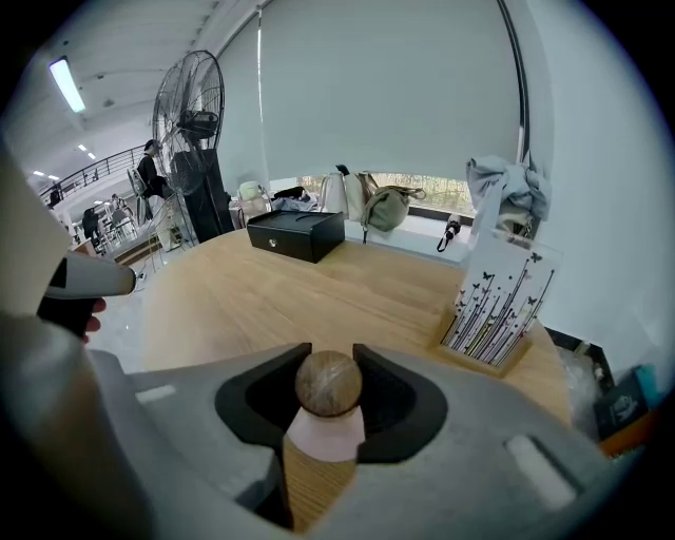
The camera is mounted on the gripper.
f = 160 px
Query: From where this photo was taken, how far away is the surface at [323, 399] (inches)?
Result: Depth: 2.7 in.
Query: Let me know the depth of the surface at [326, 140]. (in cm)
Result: It's roughly 86.0 cm from the lens.
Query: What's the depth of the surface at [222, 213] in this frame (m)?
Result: The camera is 1.437 m from the surface at [222, 213].
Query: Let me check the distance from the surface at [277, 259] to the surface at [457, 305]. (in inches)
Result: approx 13.8 in
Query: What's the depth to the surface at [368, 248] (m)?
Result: 0.388 m.
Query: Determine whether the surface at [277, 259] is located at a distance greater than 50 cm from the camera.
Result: no
